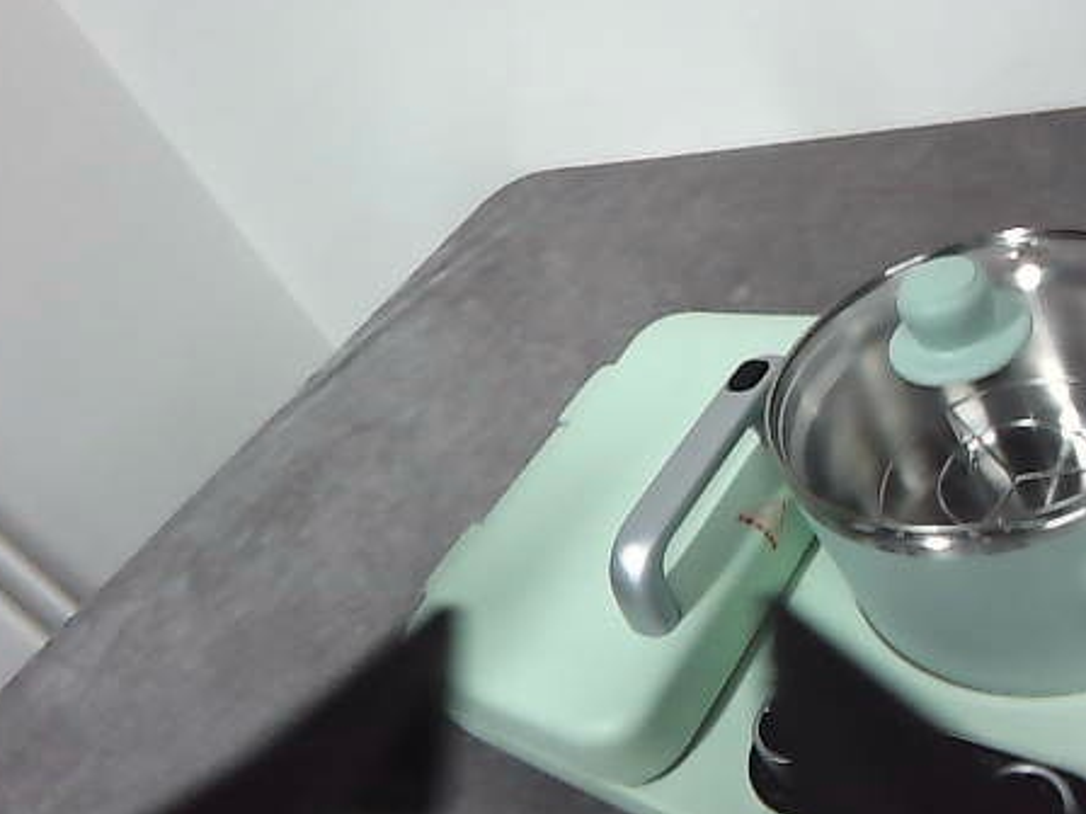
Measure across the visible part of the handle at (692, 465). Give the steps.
Real size ~ 11.5 cm
Edges: (630, 623), (726, 380)
Size in the image = sqrt((726 - 630)**2 + (623 - 380)**2) = 261 px
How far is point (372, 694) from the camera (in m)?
0.099
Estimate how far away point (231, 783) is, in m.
0.082
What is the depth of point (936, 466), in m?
0.416
